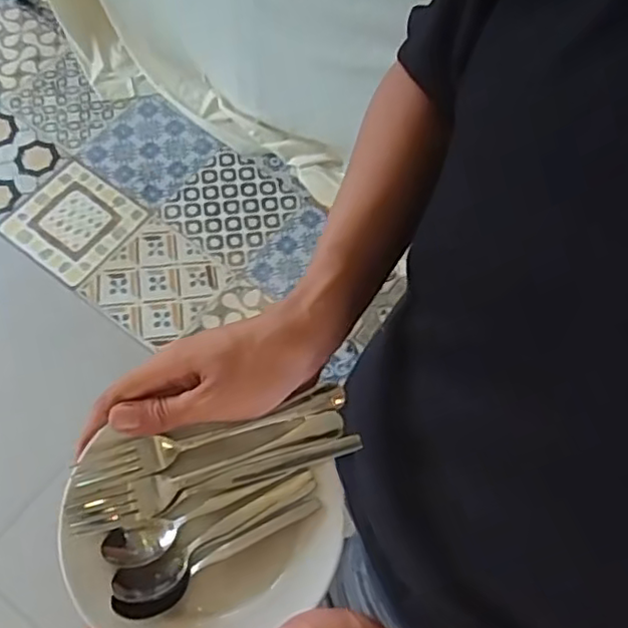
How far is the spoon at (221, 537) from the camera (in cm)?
39.1
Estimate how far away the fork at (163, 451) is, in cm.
42.3
